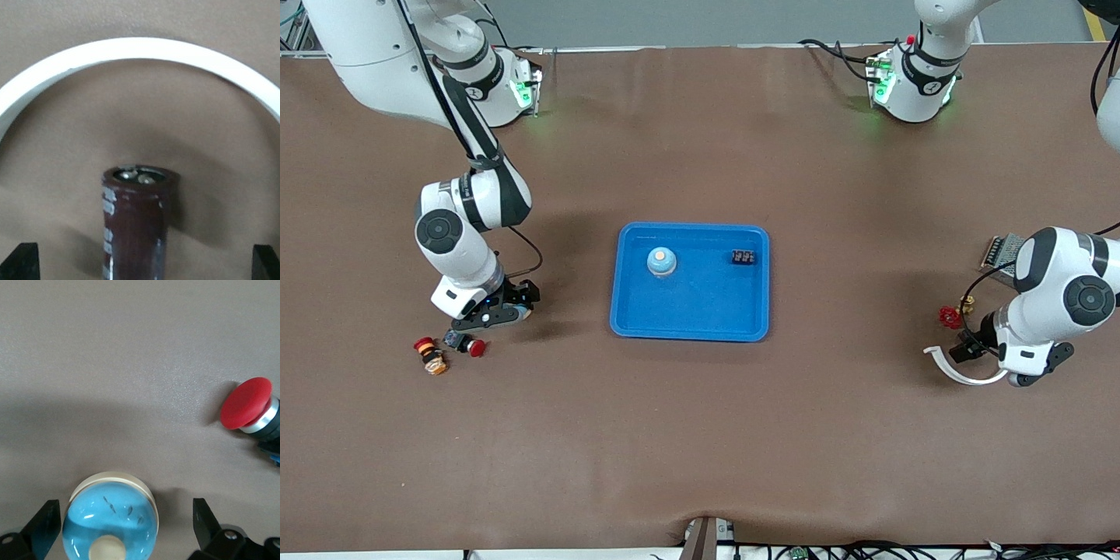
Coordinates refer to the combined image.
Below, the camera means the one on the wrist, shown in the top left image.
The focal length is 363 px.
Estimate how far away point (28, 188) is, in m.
0.168
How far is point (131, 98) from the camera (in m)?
0.157
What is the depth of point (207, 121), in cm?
15.7
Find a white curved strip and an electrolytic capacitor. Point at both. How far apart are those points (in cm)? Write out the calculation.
White curved strip: pixel (146, 47), depth ≈ 13.0 cm
Electrolytic capacitor: pixel (134, 244), depth ≈ 14.1 cm
Difference across the image ≈ 7.4 cm
Depth difference = 14.1 - 13.0 = 1.1 cm
Distance = √(difference across the image² + depth difference²) = √(7.4² + 1.1²) = 7.5 cm
